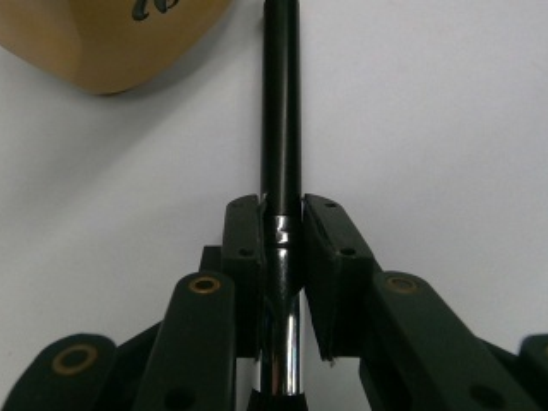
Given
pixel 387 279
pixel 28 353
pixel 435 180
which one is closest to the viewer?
pixel 387 279

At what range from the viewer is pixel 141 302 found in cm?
10.5

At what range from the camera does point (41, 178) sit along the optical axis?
10.8cm

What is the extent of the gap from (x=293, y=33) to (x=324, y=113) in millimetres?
31

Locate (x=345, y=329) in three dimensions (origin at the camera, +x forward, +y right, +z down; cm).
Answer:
(7.6, 1.4, 2.5)

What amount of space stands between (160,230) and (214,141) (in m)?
0.032

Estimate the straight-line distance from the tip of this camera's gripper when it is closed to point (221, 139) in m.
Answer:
0.033

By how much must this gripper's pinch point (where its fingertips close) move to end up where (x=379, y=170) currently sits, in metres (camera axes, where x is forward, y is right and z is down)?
(0.005, 0.033, -0.019)

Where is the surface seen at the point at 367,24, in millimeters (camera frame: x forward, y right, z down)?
(128, 31, -61)

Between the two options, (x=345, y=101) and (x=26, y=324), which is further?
(x=345, y=101)

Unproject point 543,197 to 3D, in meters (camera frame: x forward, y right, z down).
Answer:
(0.123, 0.084, -0.002)

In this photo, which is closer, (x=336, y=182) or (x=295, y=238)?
(x=295, y=238)

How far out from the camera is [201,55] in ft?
0.394

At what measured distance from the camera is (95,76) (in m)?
0.099

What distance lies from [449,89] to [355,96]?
0.103 feet

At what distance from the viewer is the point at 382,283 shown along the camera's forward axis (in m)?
0.072

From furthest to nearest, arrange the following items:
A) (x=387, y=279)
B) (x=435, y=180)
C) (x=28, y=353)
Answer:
(x=435, y=180) > (x=28, y=353) > (x=387, y=279)

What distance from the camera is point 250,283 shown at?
7.3cm

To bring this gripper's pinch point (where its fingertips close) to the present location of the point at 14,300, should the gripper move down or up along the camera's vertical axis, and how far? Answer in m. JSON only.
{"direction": "down", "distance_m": 0.020}

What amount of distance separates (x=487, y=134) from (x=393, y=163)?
33 mm

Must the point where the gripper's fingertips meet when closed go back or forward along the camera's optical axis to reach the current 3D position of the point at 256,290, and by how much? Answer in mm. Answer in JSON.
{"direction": "back", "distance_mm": 41}

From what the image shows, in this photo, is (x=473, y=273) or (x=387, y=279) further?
(x=473, y=273)

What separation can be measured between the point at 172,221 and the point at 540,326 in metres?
0.113

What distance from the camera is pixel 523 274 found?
4.65 inches

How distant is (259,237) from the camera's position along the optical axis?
0.079 m

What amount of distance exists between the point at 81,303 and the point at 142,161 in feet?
0.150

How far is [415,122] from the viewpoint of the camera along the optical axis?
0.405ft
